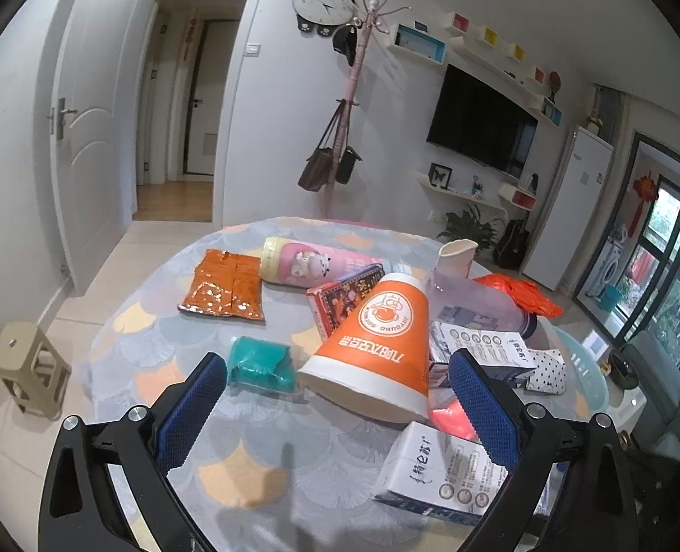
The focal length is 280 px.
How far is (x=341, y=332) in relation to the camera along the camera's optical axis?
0.213 meters

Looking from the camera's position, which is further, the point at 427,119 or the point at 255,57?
the point at 427,119

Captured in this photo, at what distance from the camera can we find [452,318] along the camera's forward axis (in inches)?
11.42

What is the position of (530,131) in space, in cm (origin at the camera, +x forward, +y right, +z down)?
(173.9, 164.5, -125.2)

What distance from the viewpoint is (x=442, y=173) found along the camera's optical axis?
190.2 centimetres

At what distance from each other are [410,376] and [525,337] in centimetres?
21.2

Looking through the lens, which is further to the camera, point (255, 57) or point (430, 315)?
point (255, 57)

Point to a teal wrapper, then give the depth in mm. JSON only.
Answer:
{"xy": [260, 369], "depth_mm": 189}

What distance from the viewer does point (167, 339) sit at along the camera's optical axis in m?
0.212

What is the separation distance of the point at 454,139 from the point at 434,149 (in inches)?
6.89

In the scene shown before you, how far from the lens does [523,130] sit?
173.0 centimetres

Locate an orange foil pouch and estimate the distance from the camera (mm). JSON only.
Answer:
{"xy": [224, 290], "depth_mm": 268}

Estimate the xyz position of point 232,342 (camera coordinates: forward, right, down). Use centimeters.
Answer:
(23.0, -9.6, 5.9)

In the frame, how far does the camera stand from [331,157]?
4.653ft

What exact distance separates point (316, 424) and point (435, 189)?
1993mm

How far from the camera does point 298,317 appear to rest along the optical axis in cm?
27.7

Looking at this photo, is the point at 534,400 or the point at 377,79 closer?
the point at 534,400

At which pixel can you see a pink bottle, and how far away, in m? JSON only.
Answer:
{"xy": [312, 263], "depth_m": 0.289}

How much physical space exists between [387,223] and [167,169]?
2.494 meters

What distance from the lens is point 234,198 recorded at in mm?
1701
